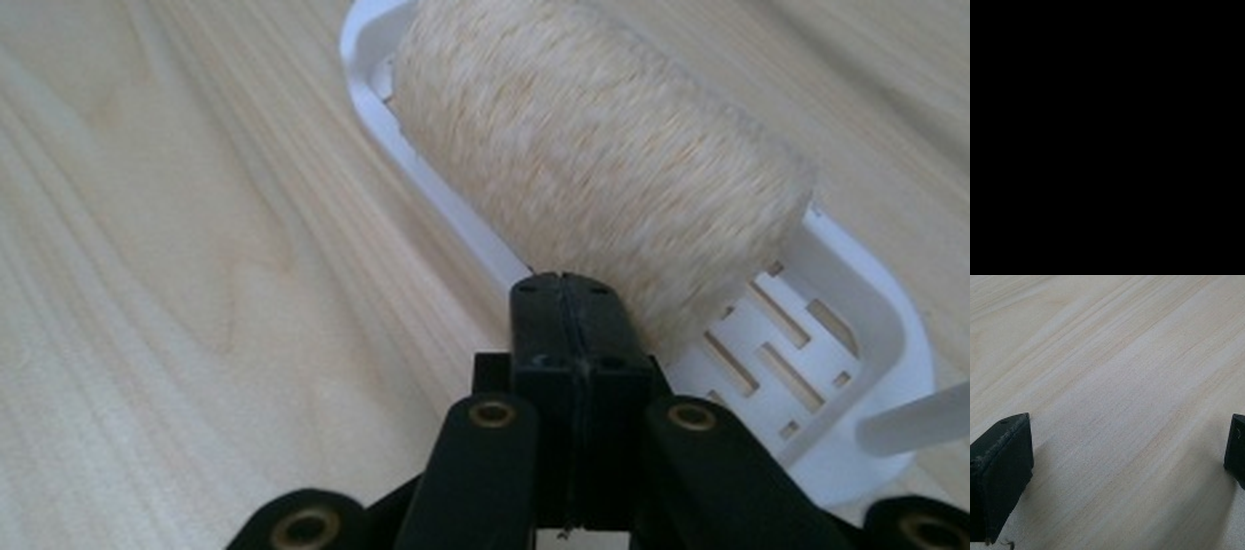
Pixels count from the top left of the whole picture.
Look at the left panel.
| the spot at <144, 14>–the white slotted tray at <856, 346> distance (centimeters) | 21 |
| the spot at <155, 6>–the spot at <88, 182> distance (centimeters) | 6 |
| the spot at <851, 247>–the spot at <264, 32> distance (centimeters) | 17 |
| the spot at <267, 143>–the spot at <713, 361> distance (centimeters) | 12 |
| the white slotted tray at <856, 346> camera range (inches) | 5 |
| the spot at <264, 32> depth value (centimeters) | 17 |
